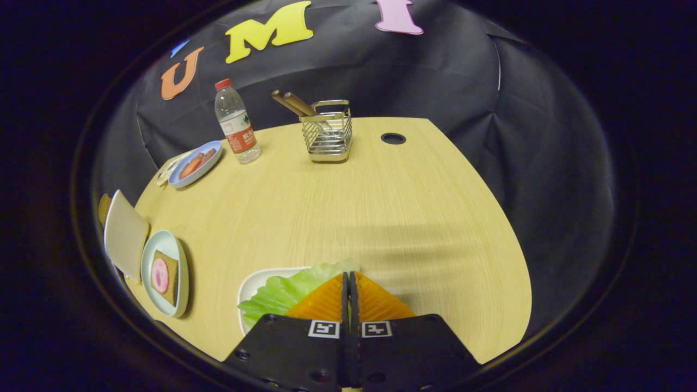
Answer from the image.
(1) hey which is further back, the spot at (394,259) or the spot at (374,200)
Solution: the spot at (374,200)
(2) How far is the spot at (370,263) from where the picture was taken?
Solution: 176 millimetres
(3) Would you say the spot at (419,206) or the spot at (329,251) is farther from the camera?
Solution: the spot at (419,206)
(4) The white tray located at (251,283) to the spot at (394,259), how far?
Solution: 163 millimetres
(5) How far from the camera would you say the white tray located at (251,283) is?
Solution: 146 millimetres
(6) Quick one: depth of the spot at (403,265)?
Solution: 172 millimetres
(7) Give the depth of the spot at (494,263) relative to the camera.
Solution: 153 millimetres
